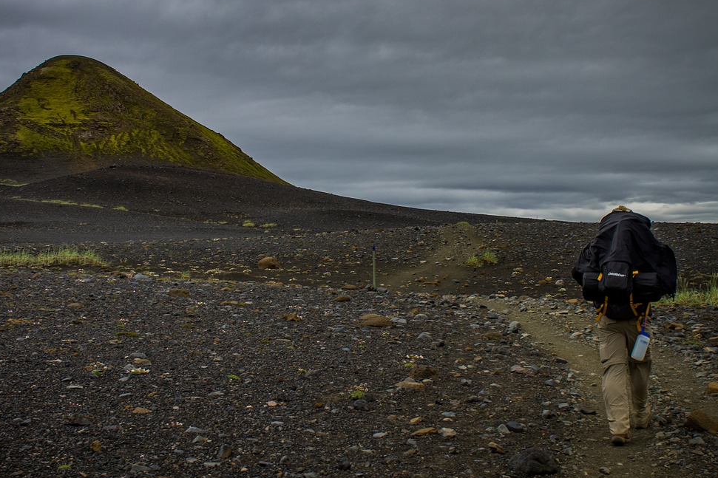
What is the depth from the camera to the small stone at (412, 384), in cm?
612.7
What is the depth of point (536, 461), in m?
4.398
